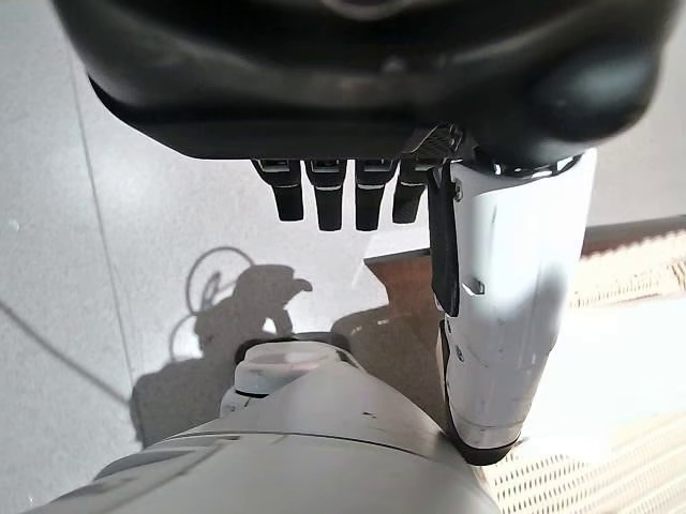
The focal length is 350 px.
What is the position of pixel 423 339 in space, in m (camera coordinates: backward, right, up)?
(-0.616, 0.126, -0.158)

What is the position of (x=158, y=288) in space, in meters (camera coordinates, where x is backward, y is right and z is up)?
(-0.514, -0.287, -0.055)

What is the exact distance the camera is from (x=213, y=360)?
52.0 cm

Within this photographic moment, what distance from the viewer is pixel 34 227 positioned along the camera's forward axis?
0.486 meters

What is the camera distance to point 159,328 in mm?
507

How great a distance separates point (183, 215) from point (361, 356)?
363mm

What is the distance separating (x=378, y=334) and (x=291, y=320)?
0.152 metres

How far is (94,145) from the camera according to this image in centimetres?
52.3

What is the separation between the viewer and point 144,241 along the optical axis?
20.45 inches

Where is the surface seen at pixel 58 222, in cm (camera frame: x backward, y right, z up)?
(-49.4, -41.8, 4.1)

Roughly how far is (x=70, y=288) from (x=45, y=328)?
0.059 m

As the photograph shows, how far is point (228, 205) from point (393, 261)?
298 mm

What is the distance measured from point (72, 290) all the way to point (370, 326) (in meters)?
0.442

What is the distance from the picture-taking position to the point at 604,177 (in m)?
0.700

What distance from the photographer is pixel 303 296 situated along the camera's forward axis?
1.879 ft

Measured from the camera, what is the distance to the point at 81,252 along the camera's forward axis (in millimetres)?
496

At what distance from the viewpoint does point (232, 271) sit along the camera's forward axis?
0.547 meters

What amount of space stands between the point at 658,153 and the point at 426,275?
599mm
